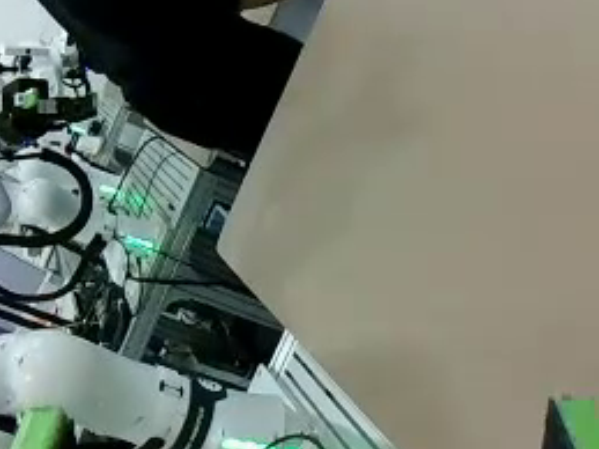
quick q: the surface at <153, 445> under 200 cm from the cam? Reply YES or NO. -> YES.
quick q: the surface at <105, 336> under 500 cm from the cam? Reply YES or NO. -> YES.
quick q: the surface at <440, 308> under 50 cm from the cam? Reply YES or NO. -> NO.
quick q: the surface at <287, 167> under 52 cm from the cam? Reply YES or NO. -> NO.
